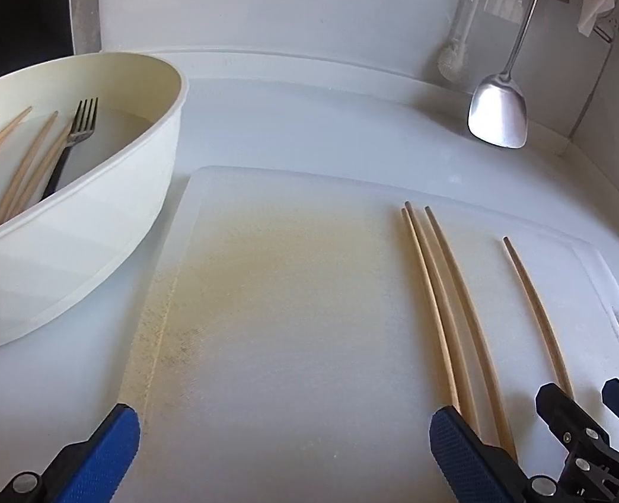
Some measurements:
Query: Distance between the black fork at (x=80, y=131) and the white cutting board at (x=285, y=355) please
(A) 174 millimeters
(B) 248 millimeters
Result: B
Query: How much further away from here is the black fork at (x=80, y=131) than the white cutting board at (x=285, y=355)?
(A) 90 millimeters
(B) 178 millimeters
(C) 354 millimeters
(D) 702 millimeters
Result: A
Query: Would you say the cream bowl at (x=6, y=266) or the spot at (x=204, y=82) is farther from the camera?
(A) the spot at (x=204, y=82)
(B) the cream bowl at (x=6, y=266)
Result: A
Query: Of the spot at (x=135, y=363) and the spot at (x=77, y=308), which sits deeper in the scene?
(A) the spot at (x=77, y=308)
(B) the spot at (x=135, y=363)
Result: A
